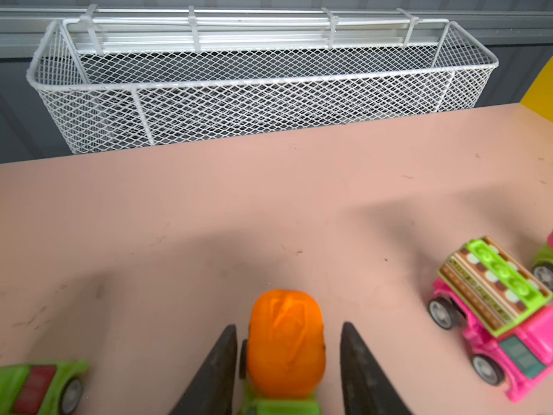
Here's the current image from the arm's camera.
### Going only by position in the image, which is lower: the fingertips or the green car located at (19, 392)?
In the image, the green car located at (19, 392) appears lower than the fingertips.

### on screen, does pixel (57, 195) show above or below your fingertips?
In the image, pixel (57, 195) is above the fingertips.

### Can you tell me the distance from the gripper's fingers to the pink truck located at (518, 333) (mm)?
84 millimeters in a straight line.

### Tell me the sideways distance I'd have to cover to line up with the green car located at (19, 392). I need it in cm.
Maybe 8.0 centimeters left.

